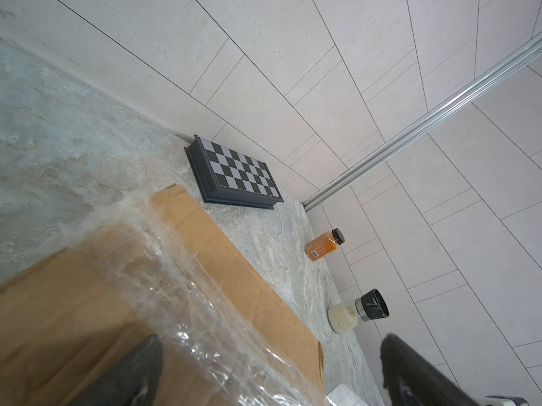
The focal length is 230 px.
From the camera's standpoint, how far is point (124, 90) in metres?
0.412

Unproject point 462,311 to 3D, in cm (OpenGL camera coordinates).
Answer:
(48.3, -25.5, -55.6)

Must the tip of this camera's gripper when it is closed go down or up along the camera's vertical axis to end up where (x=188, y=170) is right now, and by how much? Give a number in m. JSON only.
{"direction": "up", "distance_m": 0.114}

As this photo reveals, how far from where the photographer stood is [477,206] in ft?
1.940

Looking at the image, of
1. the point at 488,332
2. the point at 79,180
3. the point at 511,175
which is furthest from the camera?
the point at 511,175

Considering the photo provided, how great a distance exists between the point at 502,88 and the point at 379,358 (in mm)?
761

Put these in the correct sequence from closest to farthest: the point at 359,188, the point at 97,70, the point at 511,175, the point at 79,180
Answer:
the point at 79,180 < the point at 97,70 < the point at 511,175 < the point at 359,188

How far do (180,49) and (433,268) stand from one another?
2.489ft

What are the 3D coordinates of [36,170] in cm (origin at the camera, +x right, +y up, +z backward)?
(-25.4, 3.4, -24.8)

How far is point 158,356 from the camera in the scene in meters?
0.085

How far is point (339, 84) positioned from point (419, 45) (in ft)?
0.583

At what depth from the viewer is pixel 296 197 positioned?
0.859 meters

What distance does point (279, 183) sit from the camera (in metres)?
0.761

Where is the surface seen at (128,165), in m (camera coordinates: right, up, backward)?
(-0.214, 0.051, -0.343)

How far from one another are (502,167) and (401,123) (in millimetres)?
264

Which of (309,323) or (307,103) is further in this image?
(307,103)

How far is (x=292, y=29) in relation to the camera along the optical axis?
0.418 metres

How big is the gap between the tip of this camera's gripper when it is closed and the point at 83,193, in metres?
0.294

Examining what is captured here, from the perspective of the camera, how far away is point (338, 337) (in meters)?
0.549

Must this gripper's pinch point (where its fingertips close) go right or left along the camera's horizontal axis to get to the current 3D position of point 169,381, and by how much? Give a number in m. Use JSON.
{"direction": "left", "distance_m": 0.043}

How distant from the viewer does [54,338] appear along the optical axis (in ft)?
0.249

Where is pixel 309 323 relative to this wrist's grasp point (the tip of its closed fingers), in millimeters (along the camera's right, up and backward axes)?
(84, -191, -391)

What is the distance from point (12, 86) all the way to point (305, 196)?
2.427ft

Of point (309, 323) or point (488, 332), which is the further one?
point (488, 332)

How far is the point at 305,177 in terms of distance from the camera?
2.548ft

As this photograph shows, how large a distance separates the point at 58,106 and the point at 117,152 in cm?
8.1
